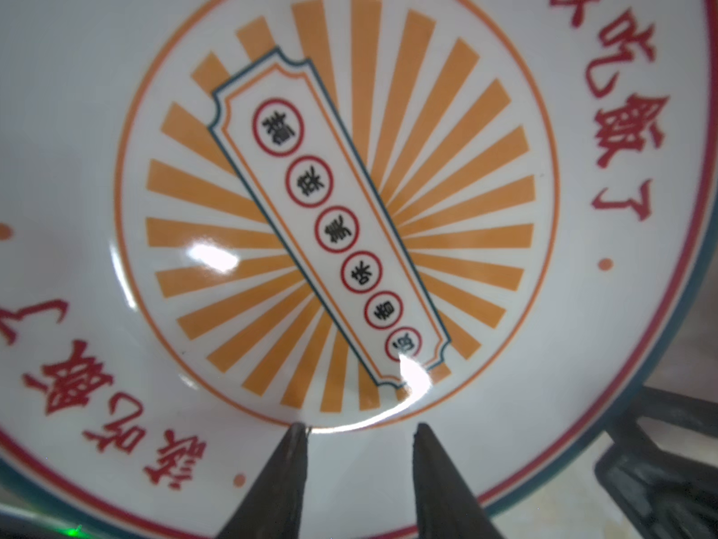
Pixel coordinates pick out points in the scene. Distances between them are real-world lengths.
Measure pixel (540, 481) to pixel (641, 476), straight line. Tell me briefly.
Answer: Going straight from pixel (540, 481) to pixel (641, 476) covers 28 mm.
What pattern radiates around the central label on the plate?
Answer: Orange sunburst rays
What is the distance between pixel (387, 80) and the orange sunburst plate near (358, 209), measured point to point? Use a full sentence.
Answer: The orange sunburst plate near (358, 209) lies at a distance from pixel (387, 80) of about 31 mm.
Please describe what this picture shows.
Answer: A glossy white plate decorated with an orange sunburst, red and dark Chinese characters, and a red and blue-green rim is seen up close, with two dark gripper fingers at the bottom edge.
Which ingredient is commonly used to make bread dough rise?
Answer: Yeast
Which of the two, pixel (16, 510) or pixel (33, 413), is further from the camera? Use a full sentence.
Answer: Depth comparison of pixel (16, 510) and pixel (33, 413): the farther is pixel (16, 510).
